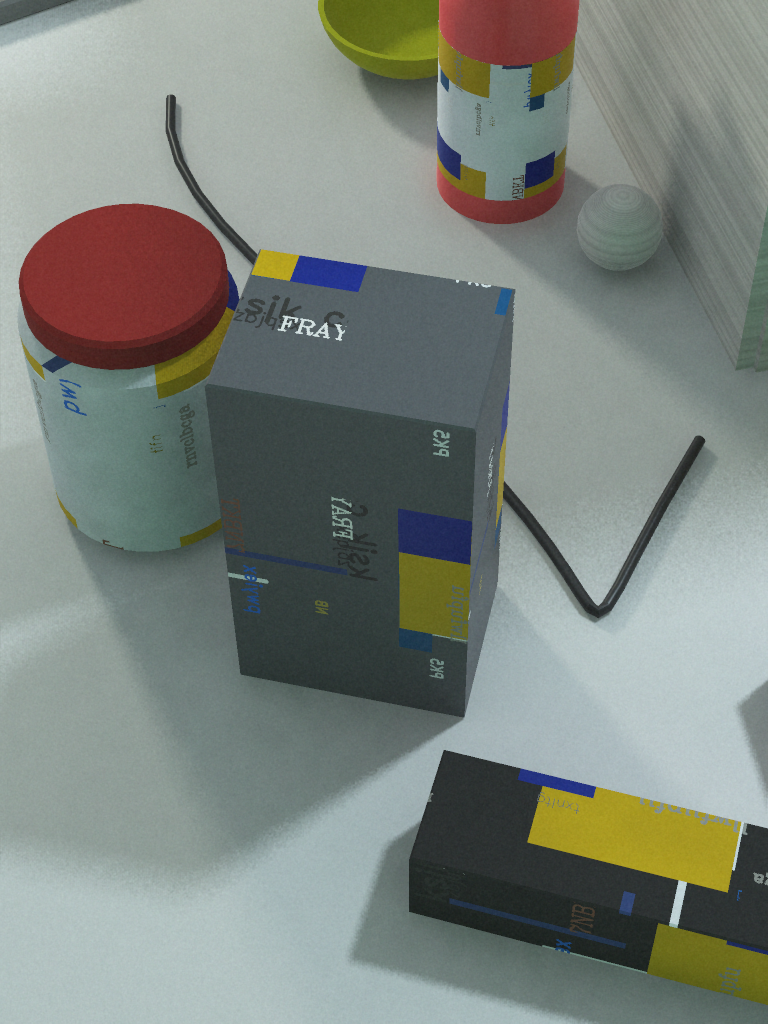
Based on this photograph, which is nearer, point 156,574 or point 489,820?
point 489,820

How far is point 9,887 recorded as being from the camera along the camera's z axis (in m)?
0.688

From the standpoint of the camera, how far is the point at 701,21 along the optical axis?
2.622 ft

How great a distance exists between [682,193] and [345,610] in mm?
293

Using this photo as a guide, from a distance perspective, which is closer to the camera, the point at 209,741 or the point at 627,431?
the point at 209,741

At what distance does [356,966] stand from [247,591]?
141 millimetres

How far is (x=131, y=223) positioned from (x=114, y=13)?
1.089ft

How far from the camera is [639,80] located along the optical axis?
0.892m

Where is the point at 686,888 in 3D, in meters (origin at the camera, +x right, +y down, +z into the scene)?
(0.103, 0.128, 0.640)

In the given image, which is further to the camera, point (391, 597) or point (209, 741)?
point (209, 741)

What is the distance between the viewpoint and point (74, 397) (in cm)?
71.0

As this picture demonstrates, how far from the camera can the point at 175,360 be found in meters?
0.704

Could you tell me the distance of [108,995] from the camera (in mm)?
661

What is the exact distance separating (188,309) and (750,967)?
308 millimetres

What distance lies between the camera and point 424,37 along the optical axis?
99.4 centimetres

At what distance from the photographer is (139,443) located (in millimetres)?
725

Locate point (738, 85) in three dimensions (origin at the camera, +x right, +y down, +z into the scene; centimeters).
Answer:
(14.6, -17.5, 77.4)
